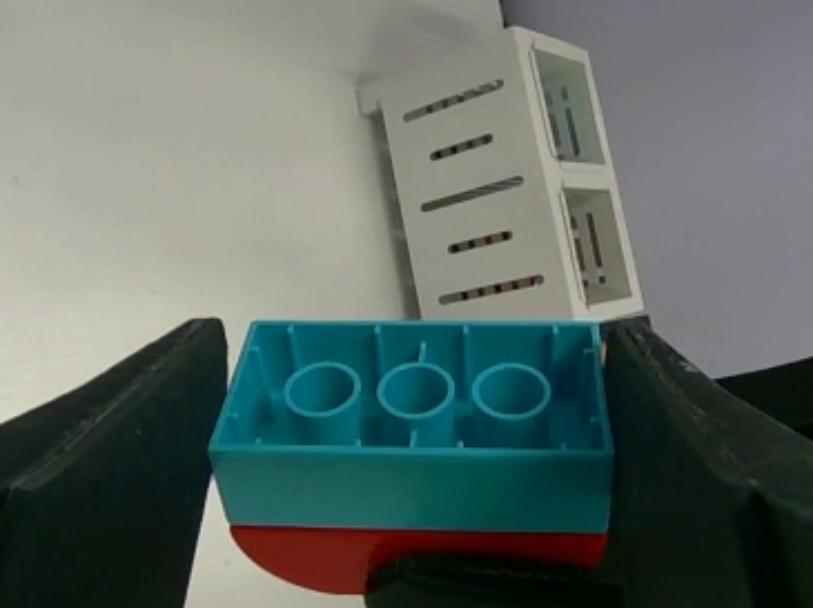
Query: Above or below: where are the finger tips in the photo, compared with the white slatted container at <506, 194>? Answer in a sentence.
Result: In the photo, the finger tips are below the white slatted container at <506, 194>.
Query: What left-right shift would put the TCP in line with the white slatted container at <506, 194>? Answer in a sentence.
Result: The side-to-side move that centers the gripper on the white slatted container at <506, 194> is 4.7 cm right.
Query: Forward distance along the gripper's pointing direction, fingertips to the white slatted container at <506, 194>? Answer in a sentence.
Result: Ignoring sideways offset, the white slatted container at <506, 194> is ahead of the fingertips along the tool axis by 28.2 cm.
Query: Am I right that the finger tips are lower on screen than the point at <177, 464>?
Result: No.
